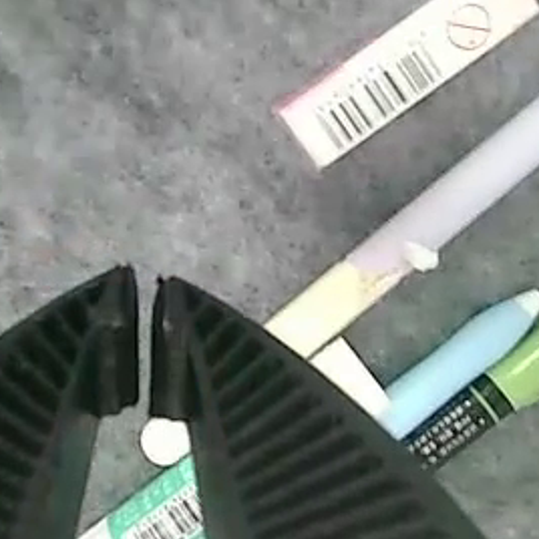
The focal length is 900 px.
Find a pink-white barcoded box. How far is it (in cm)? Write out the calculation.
Position in the image: (411, 61)
Endpoints: (388, 28), (434, 91)
Size in pixels = sqrt((434 - 388)^2 + (91 - 28)^2) = 78 px
True size: about 1.7 cm
Distance from the camera = focal length * true size / size in pixels = 900 * 1.7 / 78 = 19.6 cm
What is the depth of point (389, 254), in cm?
20.6
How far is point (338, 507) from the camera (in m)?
0.090
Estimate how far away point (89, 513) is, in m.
0.218
